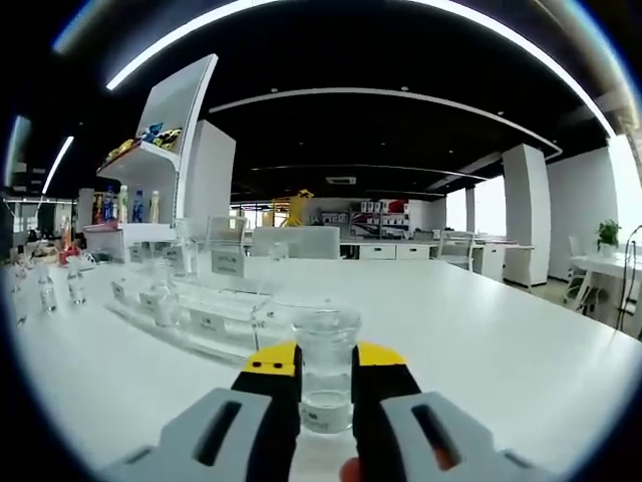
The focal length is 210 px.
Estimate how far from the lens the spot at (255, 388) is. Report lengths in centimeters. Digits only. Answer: 6.3
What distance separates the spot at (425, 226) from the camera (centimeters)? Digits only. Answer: 530.8
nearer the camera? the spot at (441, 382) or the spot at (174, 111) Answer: spot at (441, 382)
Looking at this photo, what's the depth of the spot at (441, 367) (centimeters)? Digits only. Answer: 17.2
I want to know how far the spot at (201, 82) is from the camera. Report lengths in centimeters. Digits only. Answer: 84.5
